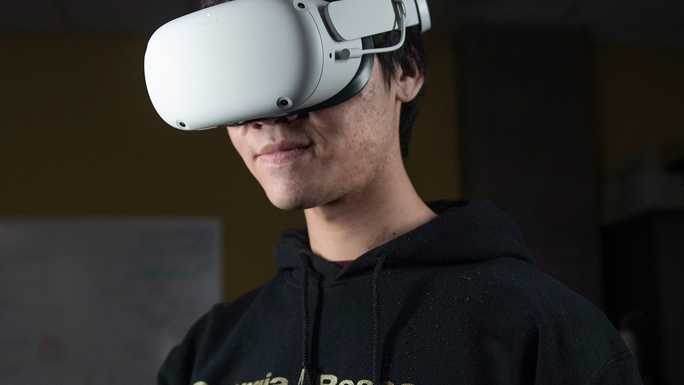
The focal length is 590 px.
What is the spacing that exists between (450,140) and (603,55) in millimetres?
1039

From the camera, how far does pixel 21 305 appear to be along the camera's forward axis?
2.66m

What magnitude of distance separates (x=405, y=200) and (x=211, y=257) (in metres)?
2.17

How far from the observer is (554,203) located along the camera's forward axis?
3000 mm

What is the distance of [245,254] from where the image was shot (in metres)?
2.90

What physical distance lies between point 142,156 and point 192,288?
712mm

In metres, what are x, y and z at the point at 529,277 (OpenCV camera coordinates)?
(0.23, 0.10, 0.75)

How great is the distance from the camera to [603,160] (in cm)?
336

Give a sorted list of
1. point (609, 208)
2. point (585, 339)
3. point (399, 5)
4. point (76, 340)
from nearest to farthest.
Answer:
point (585, 339) < point (399, 5) < point (76, 340) < point (609, 208)

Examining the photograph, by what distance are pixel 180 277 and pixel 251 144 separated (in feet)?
7.37

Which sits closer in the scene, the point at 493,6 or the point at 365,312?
the point at 365,312

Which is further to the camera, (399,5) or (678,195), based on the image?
(678,195)

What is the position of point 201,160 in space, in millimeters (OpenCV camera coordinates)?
(-714, -162, 2953)

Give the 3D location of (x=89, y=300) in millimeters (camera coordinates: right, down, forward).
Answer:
(-1211, 517, 2717)

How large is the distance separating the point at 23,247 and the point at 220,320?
7.44ft

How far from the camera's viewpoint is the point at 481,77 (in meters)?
3.05

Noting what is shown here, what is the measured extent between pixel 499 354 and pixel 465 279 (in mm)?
110

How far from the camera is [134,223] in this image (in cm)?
283

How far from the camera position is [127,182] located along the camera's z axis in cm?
288

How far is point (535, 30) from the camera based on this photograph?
3.18m

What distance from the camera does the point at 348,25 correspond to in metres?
0.69

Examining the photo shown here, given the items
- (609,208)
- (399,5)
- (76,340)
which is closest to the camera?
(399,5)

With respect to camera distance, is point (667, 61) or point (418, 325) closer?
point (418, 325)
